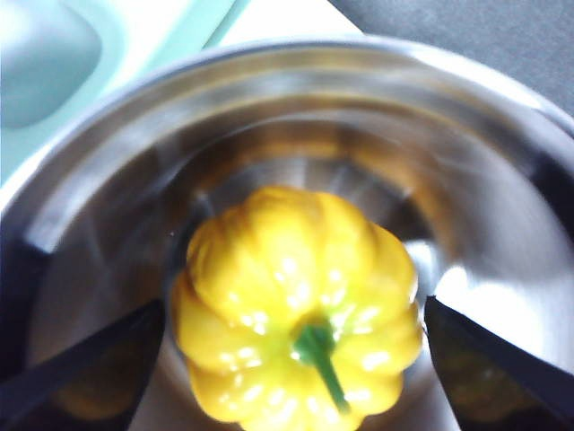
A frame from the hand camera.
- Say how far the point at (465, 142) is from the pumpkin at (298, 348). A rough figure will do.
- 77 millimetres
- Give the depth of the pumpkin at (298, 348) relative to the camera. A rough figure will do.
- 105 millimetres
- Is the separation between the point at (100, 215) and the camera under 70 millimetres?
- Nope
